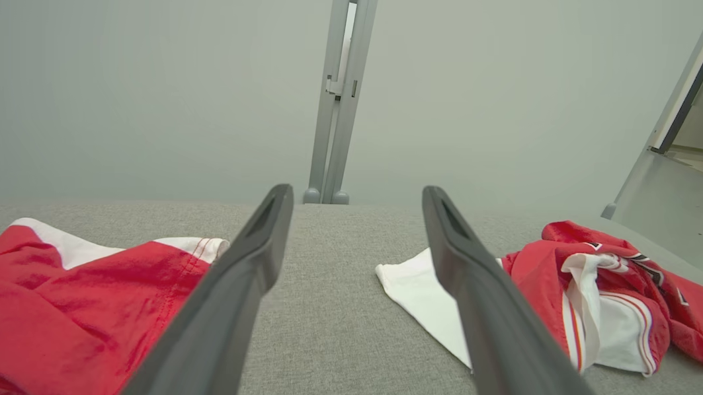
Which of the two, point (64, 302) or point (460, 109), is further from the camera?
point (460, 109)
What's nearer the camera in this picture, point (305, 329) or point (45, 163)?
point (305, 329)
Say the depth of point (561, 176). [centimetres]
94.6
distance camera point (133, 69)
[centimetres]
55.4
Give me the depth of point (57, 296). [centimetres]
19.6
